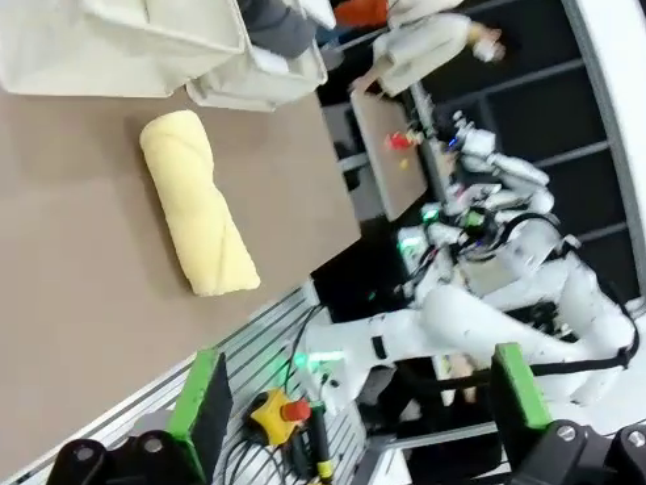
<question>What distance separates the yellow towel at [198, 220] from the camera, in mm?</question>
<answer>518 mm</answer>
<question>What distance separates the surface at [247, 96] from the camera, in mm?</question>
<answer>734 mm</answer>
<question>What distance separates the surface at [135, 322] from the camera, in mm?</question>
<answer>455 mm</answer>
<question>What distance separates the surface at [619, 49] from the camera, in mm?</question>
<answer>3692 mm</answer>
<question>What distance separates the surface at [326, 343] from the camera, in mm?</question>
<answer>1032 mm</answer>
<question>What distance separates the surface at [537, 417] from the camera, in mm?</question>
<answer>98 mm</answer>
